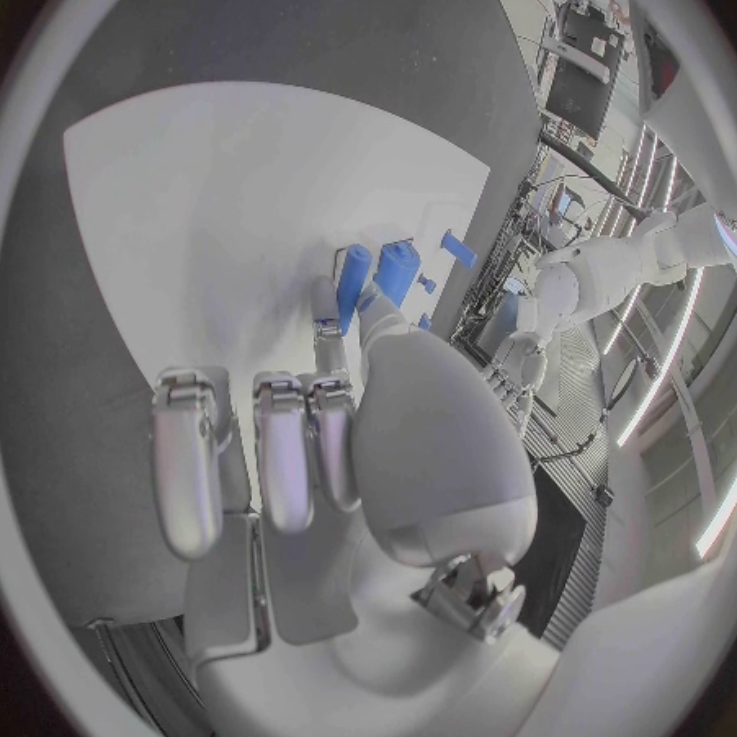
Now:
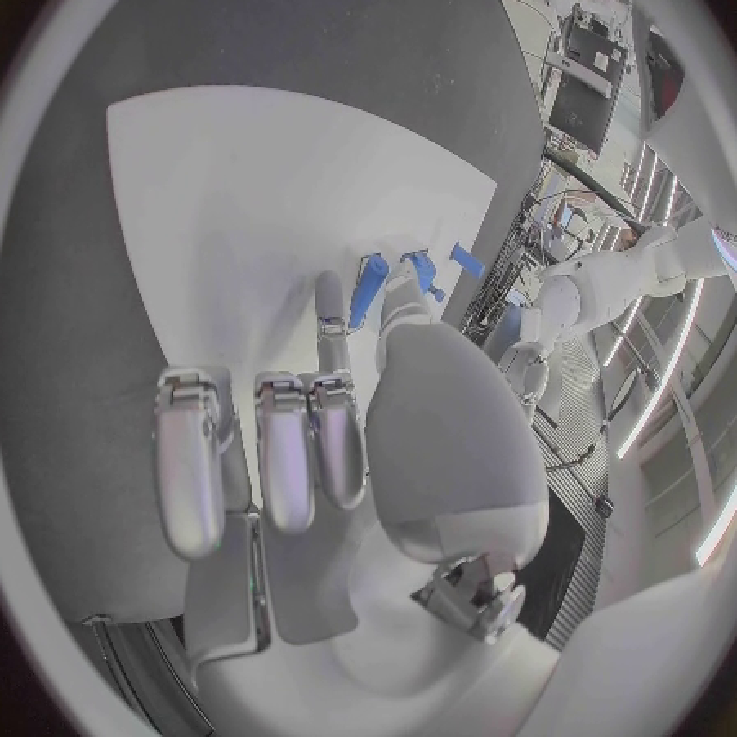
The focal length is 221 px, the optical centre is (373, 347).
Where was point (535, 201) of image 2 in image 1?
[531, 187]
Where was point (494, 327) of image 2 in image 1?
[491, 317]
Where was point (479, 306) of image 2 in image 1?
[476, 295]
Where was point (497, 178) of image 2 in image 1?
[490, 163]
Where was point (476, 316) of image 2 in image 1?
[473, 305]
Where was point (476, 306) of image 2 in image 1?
[472, 295]
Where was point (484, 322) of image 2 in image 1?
[482, 312]
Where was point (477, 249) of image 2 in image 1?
[471, 237]
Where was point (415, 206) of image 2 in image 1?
[398, 193]
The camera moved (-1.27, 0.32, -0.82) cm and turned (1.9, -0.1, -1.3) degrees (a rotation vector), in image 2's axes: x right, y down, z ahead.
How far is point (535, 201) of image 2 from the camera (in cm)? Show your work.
Match in image 1: (531, 187)
Lens distortion: too large to triangulate
Depth by eye ≈ 51.2 cm
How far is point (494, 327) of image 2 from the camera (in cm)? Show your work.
Match in image 1: (491, 317)
Lens distortion: too large to triangulate
Depth by eye ≈ 93.1 cm
